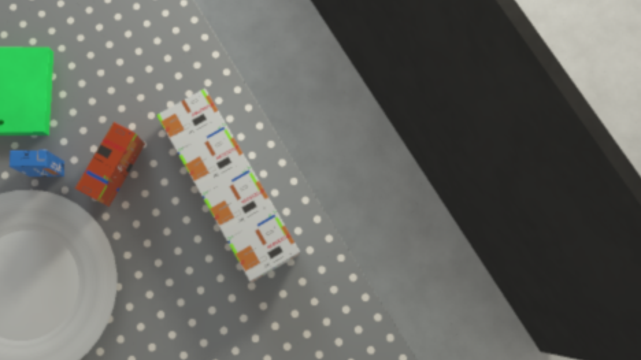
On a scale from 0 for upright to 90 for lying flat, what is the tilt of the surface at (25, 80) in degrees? 90
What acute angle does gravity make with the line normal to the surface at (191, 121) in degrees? 0
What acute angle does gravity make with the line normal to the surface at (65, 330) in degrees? 16
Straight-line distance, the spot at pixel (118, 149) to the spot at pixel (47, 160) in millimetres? 90
